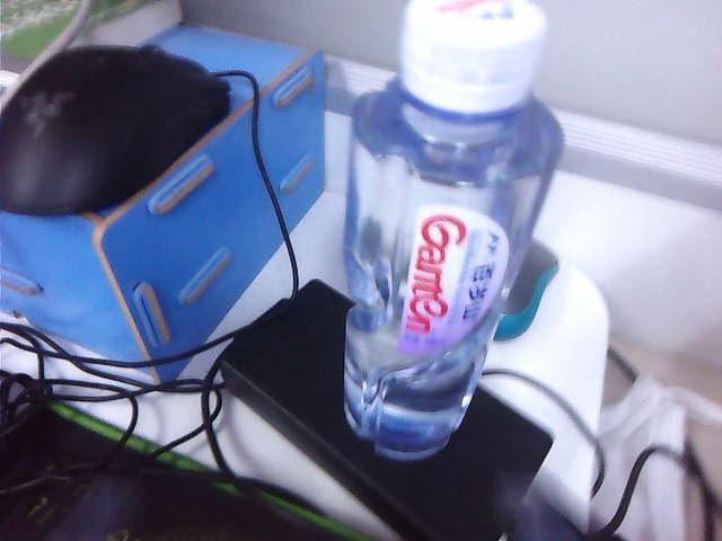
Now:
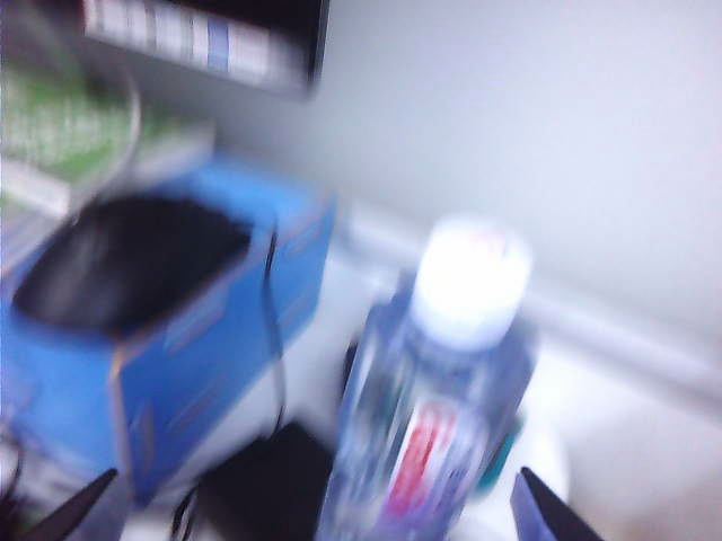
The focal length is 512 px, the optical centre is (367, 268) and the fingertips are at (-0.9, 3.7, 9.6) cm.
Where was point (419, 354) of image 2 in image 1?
[420, 137]
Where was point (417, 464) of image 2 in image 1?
[434, 269]
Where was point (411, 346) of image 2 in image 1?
[409, 130]
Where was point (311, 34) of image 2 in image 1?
out of view
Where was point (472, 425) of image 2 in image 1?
[493, 211]
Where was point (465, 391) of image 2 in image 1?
[483, 172]
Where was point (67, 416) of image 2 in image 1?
[71, 305]
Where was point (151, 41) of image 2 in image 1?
out of view
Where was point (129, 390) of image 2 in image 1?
[120, 255]
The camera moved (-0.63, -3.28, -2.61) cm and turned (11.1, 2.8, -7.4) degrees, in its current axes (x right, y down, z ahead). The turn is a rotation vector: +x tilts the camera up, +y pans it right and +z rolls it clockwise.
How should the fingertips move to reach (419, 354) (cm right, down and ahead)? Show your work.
Match in image 1: (420, 137)
Lens distortion: small
With the camera's turn undone = (420, 137) rotated by (-11.1, -2.8, 7.4) degrees = (403, 245)
Shift in y = 245 − 354 = -109 px
Pixels from centre = 245 − 268 = -23 px
Depth = (focal length × move down − pixels from centre × move ahead) ÷ shift = (512 × (-3.28) − (-23) × (-2.61)) ÷ (-109) = (-1679.36 − 60.03) ÷ (-109) = -1739.39 ÷ (-109) = 16.0 cm
Right of the camera = (x − centre x) × depth ÷ focal length = (419 − 367) × 16.0 ÷ 512 = 1.6 cm
Down from the camera = (y − centre y) × depth ÷ focal length = (354 − 268) × 16.0 ÷ 512 = 2.7 cm
From the fingertips = (right, down, depth) − fingertips = (1.6, 2.7, 16.0) − (-0.9, 3.7, 9.6) = (2.5, -1.0, 6.4) cm
Would the fingertips close on that exact spot? no
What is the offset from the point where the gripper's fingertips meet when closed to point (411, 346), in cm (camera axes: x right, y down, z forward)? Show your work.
Match in image 1: (409, 130)
Lens distortion: small
With the camera's turn undone = (409, 130) rotated by (-11.1, -2.8, 7.4) degrees = (394, 237)
Shift in y = 237 − 346 = -109 px
Pixels from centre = 237 − 268 = -31 px
Depth = (focal length × move down − pixels from centre × move ahead) ÷ shift = (512 × (-3.28) − (-31) × (-2.61)) ÷ (-109) = (-1679.36 − 80.91) ÷ (-109) = -1760.27 ÷ (-109) = 16.1 cm
Right of the camera = (x − centre x) × depth ÷ focal length = (411 − 367) × 16.1 ÷ 512 = 1.4 cm
Down from the camera = (y − centre y) × depth ÷ focal length = (346 − 268) × 16.1 ÷ 512 = 2.5 cm
From the fingertips = (right, down, depth) − fingertips = (1.4, 2.5, 16.1) − (-0.9, 3.7, 9.6) = (2.3, -1.2, 6.5) cm
Would the fingertips close on that exact spot? no
